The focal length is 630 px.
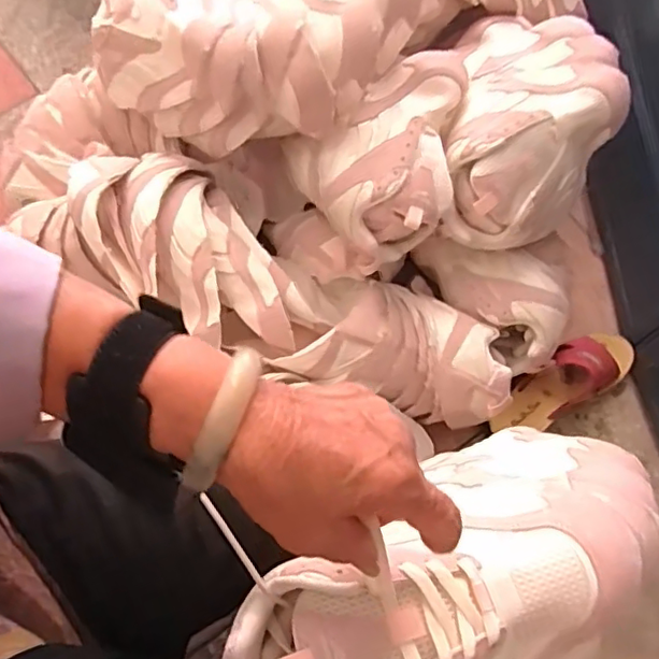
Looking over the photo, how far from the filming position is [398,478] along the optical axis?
0.822ft

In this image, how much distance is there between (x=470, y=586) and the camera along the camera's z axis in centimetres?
33.6

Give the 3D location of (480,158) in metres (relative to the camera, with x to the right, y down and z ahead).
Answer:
(0.159, -0.177, 0.716)

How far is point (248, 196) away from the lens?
88.5 cm

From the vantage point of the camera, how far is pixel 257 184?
88.1 cm

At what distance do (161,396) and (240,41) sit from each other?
1.735 ft

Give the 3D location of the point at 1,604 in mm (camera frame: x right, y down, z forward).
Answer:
(-172, 144, 306)

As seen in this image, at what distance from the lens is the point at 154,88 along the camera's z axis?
2.460 feet

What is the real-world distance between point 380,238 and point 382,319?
0.302 ft

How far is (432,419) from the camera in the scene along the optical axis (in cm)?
78.6

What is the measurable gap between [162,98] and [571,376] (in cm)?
61.7

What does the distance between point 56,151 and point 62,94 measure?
3.03 inches

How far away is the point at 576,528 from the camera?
34.6 cm

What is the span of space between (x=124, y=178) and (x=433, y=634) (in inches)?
24.38

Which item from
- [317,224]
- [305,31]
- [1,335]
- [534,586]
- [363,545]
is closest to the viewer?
[1,335]

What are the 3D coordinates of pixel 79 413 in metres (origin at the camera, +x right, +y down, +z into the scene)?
(-0.101, 0.034, 0.246)

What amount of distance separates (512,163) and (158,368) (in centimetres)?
56.3

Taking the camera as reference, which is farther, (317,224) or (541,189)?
(317,224)

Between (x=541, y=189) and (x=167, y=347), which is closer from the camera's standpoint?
(x=167, y=347)

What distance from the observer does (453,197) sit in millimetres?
734

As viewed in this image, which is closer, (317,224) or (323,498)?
(323,498)

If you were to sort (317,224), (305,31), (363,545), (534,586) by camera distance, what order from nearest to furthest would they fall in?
(363,545) < (534,586) < (305,31) < (317,224)

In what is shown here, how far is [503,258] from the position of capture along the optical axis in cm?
79.3
